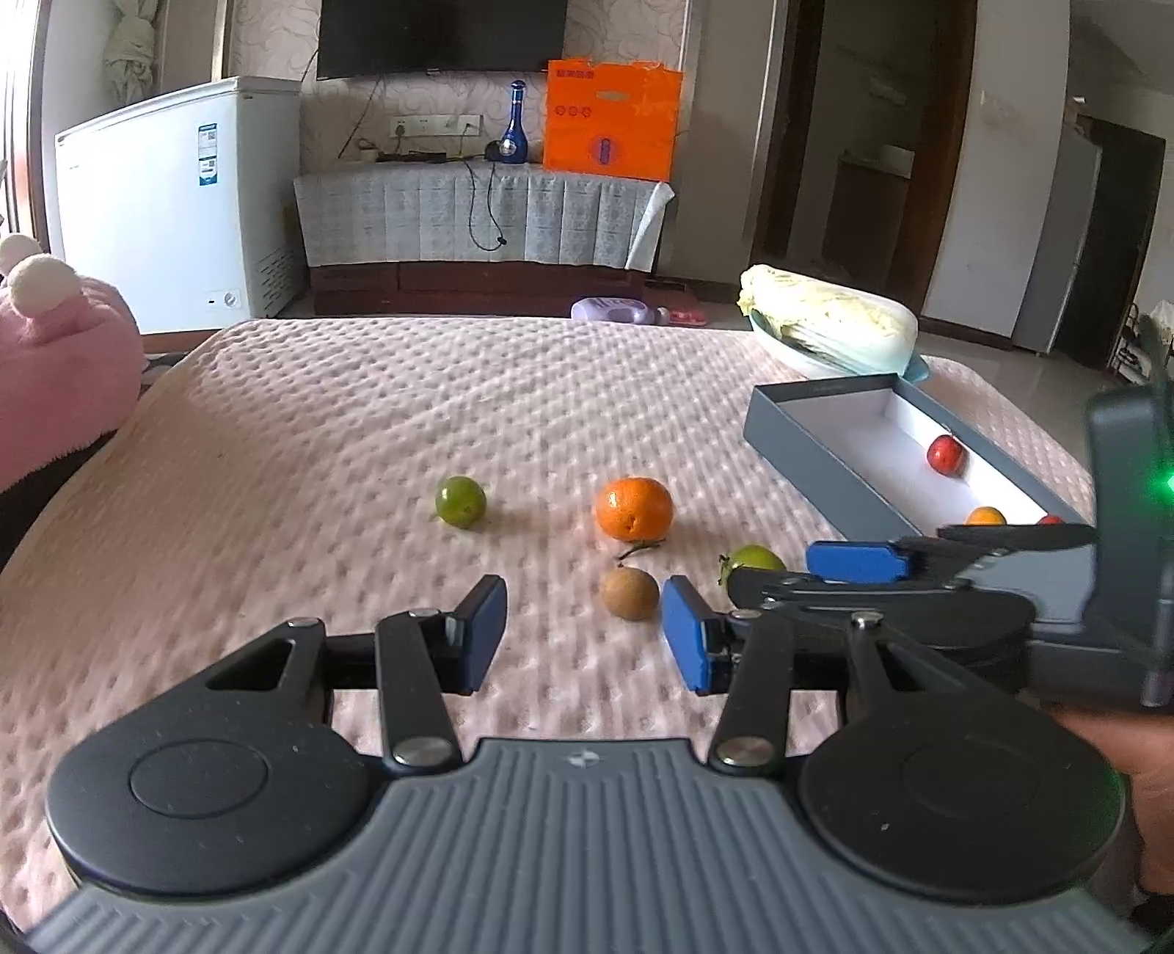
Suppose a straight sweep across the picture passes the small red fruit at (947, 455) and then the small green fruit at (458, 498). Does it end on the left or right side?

left

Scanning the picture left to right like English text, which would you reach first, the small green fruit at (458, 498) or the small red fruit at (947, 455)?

the small green fruit

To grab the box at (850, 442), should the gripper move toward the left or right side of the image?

right

